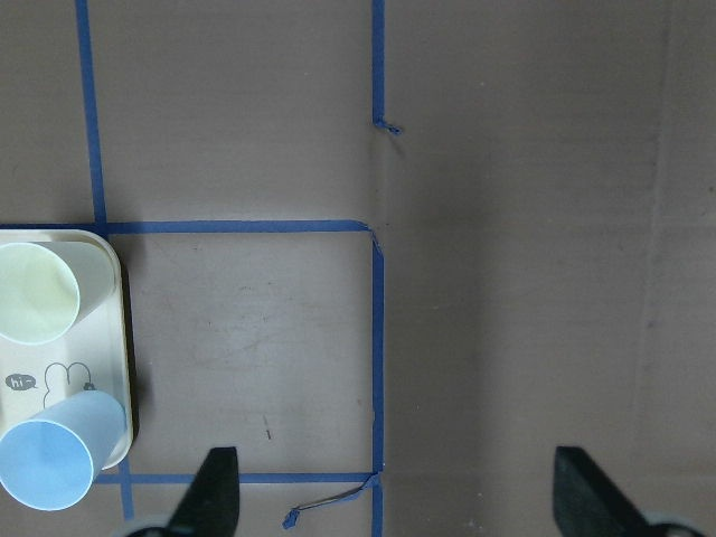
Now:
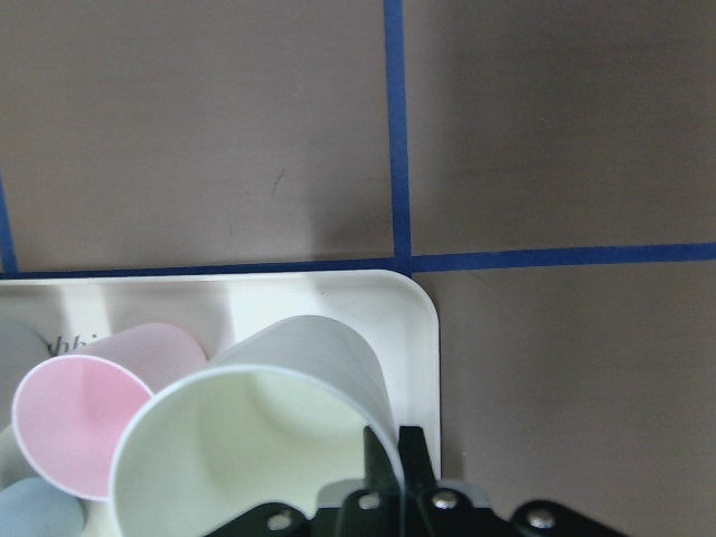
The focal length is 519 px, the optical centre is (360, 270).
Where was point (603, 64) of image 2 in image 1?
[220, 103]
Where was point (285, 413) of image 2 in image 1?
out of view
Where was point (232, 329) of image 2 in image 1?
out of view
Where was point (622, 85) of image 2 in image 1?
[233, 117]
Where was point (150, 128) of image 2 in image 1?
out of view
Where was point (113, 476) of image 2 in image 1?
out of view
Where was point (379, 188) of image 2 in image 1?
[83, 176]
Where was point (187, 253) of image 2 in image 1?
out of view
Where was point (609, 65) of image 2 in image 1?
[224, 104]
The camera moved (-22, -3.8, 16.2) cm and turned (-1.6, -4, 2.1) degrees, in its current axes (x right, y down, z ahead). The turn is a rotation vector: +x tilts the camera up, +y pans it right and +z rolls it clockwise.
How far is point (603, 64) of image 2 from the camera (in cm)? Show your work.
Same point in image 1: (220, 103)
Lens distortion: small
With the camera's turn undone = (220, 103) rotated by (1.6, 4, -2.1) degrees = (251, 94)
Disparity in x = 251 - 603 = -352 px
Pixels from centre = 251 - 360 = -109 px
Depth = (focal length * move right - pixels from centre * move ahead) / disparity = (519 * (-22) - (-109) * 16.2) / (-352) = (-11418 - (-1765.8)) / (-352) = -9652.2 / (-352) = 27.4 cm
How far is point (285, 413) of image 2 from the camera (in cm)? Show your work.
Same point in image 1: out of view, so can't triangulate
Depth by eye ≈ 21.5 cm
